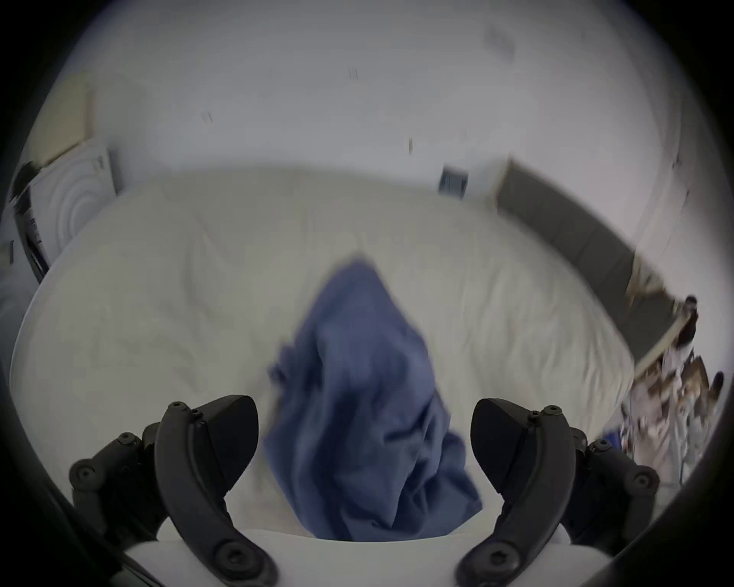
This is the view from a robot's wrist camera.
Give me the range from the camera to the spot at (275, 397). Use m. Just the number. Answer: 0.214
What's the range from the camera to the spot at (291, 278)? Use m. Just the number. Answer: 0.343
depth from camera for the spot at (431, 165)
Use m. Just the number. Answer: 0.978
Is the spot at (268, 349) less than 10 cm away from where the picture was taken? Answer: nope
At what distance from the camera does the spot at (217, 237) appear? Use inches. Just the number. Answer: 14.3
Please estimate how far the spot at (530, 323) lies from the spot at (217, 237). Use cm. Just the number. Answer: 72.1
